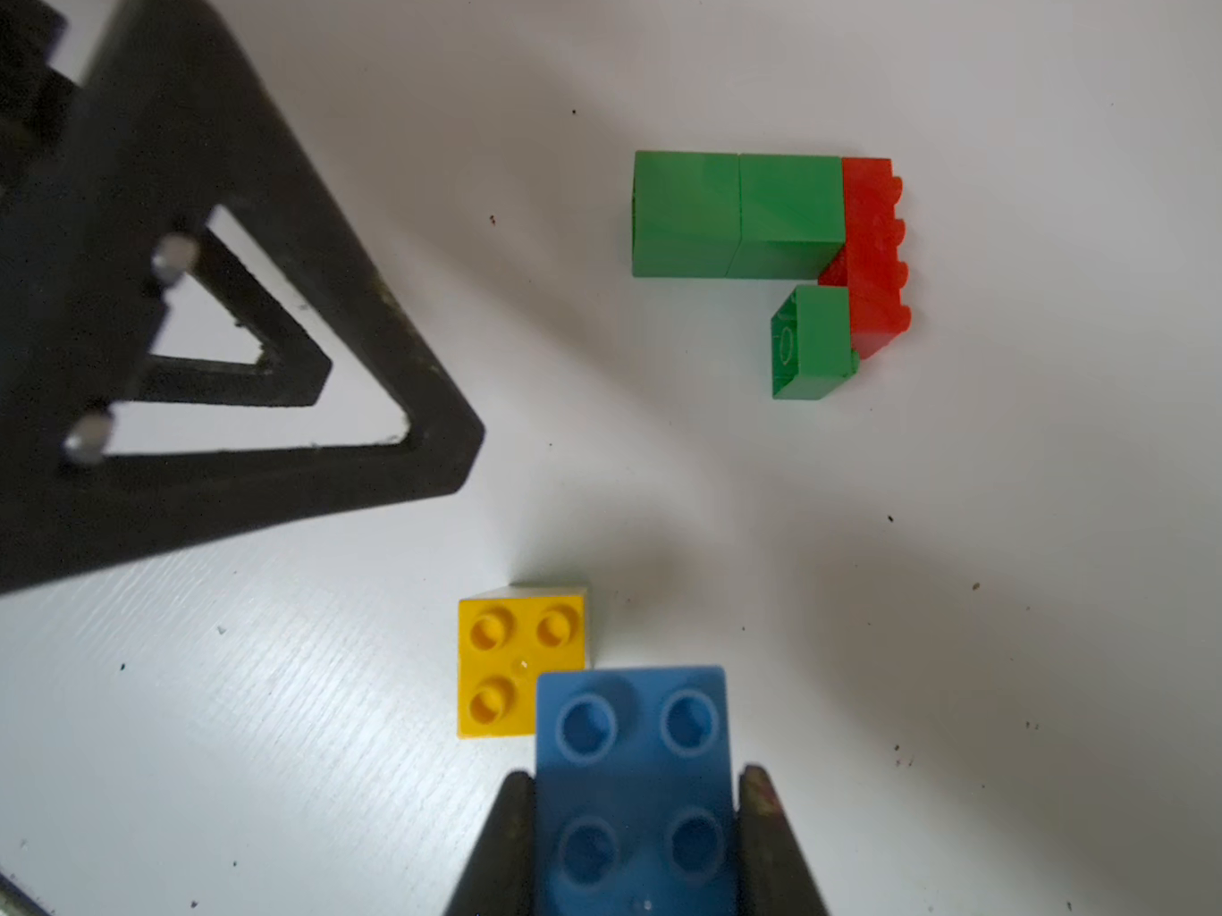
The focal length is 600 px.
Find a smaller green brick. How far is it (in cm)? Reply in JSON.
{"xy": [814, 361], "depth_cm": 21.4}
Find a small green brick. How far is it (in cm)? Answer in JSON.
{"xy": [683, 182], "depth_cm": 22.2}
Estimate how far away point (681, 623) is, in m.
0.232
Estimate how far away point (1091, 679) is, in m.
0.242
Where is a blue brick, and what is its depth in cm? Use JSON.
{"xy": [636, 778], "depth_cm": 8.5}
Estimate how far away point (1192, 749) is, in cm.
24.1
